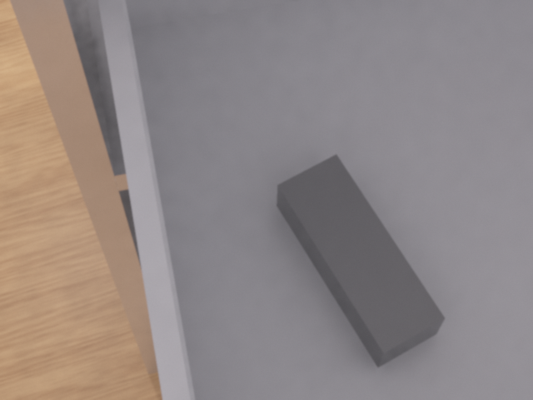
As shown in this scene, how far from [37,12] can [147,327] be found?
35.5 cm

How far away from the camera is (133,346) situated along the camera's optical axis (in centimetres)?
78.8

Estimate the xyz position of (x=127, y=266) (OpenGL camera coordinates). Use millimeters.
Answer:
(-73, -35, -576)

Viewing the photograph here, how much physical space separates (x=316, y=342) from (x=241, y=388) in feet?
0.118

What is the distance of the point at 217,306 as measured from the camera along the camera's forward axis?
44.8 cm

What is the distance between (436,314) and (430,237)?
0.153 ft

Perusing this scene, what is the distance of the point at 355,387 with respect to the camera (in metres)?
0.435

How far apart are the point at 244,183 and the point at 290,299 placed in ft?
0.183

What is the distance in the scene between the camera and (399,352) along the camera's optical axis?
0.435 meters

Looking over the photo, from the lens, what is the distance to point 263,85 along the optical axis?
48.9cm

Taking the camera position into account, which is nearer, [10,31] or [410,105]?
[410,105]

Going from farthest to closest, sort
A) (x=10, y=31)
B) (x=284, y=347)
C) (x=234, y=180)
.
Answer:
1. (x=10, y=31)
2. (x=234, y=180)
3. (x=284, y=347)

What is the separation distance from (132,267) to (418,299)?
20.0 cm

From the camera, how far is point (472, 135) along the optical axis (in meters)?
0.480

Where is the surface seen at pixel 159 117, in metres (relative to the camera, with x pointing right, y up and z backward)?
(-0.047, 0.037, -0.483)

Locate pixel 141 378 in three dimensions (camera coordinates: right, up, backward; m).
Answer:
(-0.090, -0.128, -0.779)

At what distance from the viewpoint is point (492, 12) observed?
1.659 feet

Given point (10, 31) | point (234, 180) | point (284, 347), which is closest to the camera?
point (284, 347)

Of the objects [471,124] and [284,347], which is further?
[471,124]

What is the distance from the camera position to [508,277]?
0.454m

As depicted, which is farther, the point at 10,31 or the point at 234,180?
the point at 10,31

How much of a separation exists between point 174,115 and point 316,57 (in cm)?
7.0

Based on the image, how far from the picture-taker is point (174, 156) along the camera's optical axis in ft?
1.559
